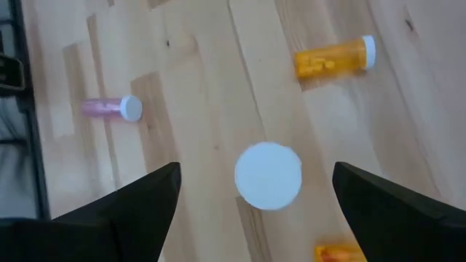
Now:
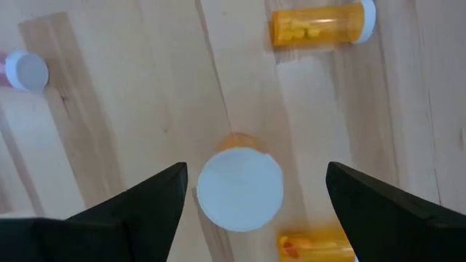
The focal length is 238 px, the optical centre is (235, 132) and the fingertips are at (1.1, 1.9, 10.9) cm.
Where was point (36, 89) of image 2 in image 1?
[134, 120]
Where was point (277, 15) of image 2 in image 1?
[296, 55]
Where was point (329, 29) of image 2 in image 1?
[342, 61]
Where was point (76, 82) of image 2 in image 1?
[158, 115]
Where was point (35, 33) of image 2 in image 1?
[138, 85]
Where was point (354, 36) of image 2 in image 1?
[362, 64]
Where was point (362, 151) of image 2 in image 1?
[389, 159]
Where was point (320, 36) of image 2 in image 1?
[336, 67]
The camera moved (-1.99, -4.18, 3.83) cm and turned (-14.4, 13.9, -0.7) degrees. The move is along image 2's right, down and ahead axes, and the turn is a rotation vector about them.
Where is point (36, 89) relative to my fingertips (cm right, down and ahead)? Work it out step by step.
Match in image 1: (134, 120)
Lens distortion: small
With the camera's turn undone = (134, 120) rotated by (14.4, -13.9, 0.7) degrees = (49, 49)
Parallax in y = 49 - 89 = -40 px
Pixels from centre = 49 - 132 = -83 px
Depth = (focal length * move down - pixels from centre * move ahead) / parallax = (238 * (-4.18) - (-83) * 3.83) / (-40) = (-994.84 - (-317.89)) / (-40) = -676.95 / (-40) = 16.9 cm
Right of the camera ~ -14.4 cm
Down from the camera ~ -3.1 cm
Offset = (right, down, depth) - fingertips = (-14.4, -3.1, 16.9) - (1.1, 1.9, 10.9) = (-15.5, -5.0, 6.0) cm
Between the fingers? no
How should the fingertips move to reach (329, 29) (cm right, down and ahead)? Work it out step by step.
Match in image 1: (342, 61)
Lens distortion: small
With the camera's turn undone = (342, 61) rotated by (14.4, -13.9, 0.7) degrees = (287, -1)
Parallax in x = 287 - 329 = -42 px
Pixels from centre = 287 - 235 = 52 px
Depth = (focal length * move right - pixels from centre * move ahead) / parallax = (238 * (-1.99) - 52 * 3.83) / (-42) = (-473.62 - 199.16) / (-42) = -672.78 / (-42) = 16.0 cm
Right of the camera = (x - centre x) * depth / focal length = (329 - 235) * 16.0 / 238 = 6.3 cm
Down from the camera = (y - centre y) * depth / focal length = (29 - 132) * 16.0 / 238 = -6.9 cm
Offset = (right, down, depth) - fingertips = (6.3, -6.9, 16.0) - (1.1, 1.9, 10.9) = (5.2, -8.8, 5.1) cm
Between the fingers? no
